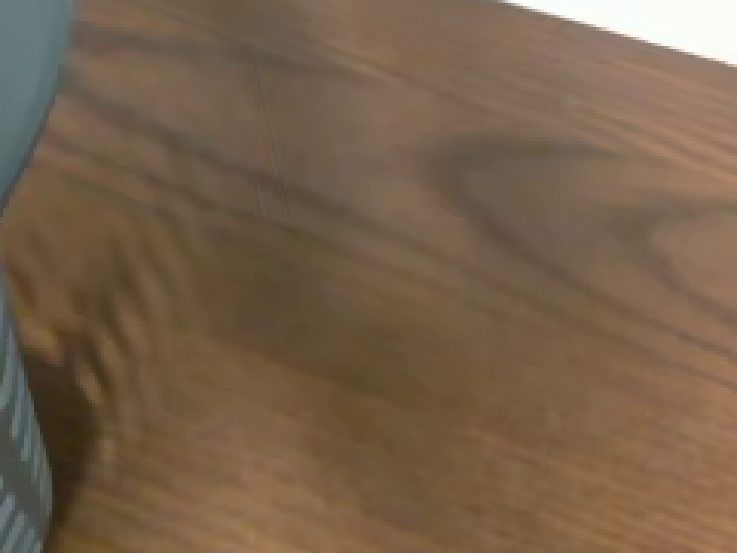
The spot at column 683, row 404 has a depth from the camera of 0.422 meters.
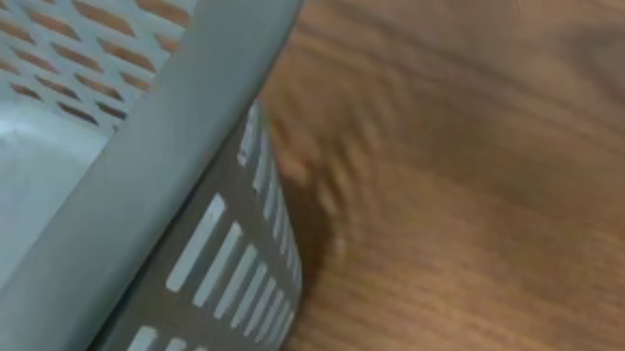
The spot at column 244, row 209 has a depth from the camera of 0.227 meters.
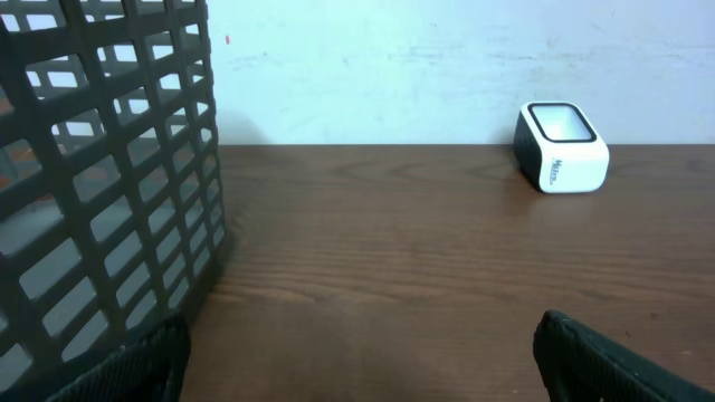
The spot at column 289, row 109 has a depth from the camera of 0.599 meters.
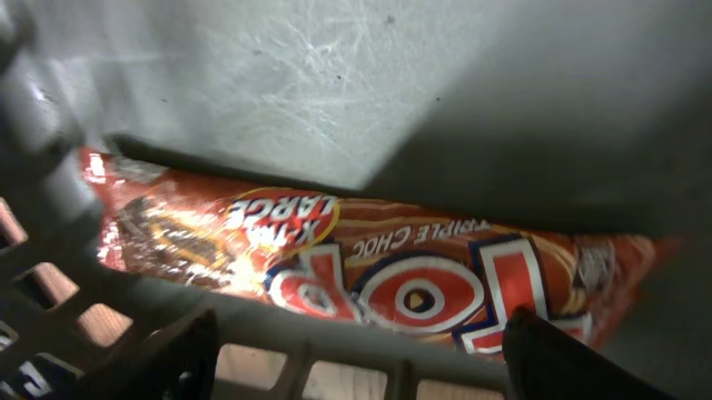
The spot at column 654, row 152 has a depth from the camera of 0.083 meters.
